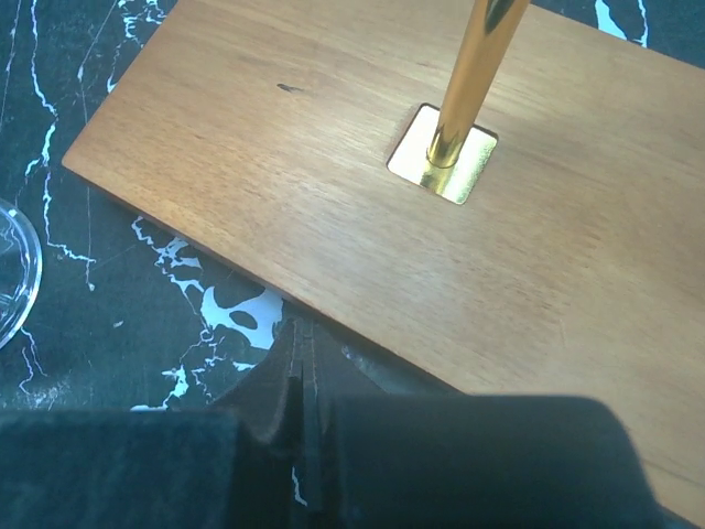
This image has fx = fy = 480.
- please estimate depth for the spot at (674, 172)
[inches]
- 5.9 inches
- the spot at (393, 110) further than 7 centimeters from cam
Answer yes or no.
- yes
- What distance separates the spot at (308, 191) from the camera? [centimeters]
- 15.0 centimeters
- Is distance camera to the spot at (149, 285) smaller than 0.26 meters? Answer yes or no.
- yes
